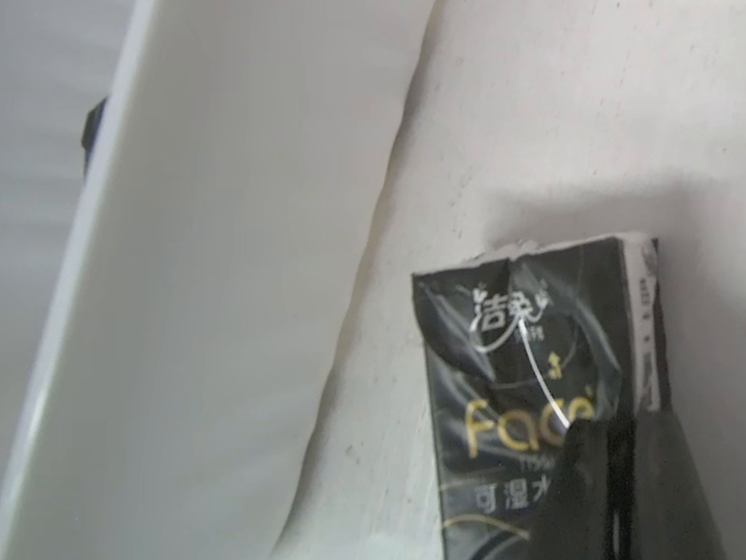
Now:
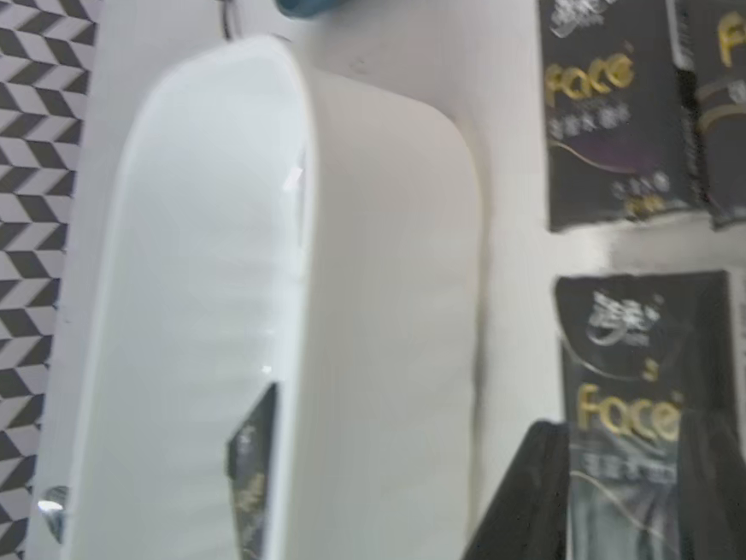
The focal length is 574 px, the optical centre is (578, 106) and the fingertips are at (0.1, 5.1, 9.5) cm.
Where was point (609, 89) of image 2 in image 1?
out of view
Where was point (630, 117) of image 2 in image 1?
out of view
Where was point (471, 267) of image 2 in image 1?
out of view
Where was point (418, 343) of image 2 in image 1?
[347, 27]
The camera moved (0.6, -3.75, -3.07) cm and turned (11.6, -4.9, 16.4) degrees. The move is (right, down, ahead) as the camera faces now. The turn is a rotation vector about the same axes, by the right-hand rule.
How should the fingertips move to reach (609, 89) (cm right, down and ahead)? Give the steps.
Same point in image 1: out of view, so can't triangulate
Depth by eye ≈ 13.1 cm
Right of the camera = (x − centre x) × depth ÷ focal length = (609 − 578) × 13.1 ÷ 574 = 0.7 cm
Down from the camera = (y − centre y) × depth ÷ focal length = (89 − 106) × 13.1 ÷ 574 = -0.4 cm
From the fingertips = (right, down, depth) − fingertips = (0.7, -0.4, 13.1) − (0.1, 5.1, 9.5) = (0.6, -5.5, 3.6) cm
If I closed now, would that point be between the fingertips? no
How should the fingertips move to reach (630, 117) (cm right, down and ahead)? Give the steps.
Same point in image 1: out of view, so can't triangulate
Depth by eye ≈ 12.6 cm
Right of the camera = (x − centre x) × depth ÷ focal length = (630 − 578) × 12.6 ÷ 574 = 1.1 cm
Down from the camera = (y − centre y) × depth ÷ focal length = (117 − 106) × 12.6 ÷ 574 = 0.2 cm
From the fingertips = (right, down, depth) − fingertips = (1.1, 0.2, 12.6) − (0.1, 5.1, 9.5) = (1.0, -4.9, 3.1) cm
If I closed now, would that point be between the fingertips? no
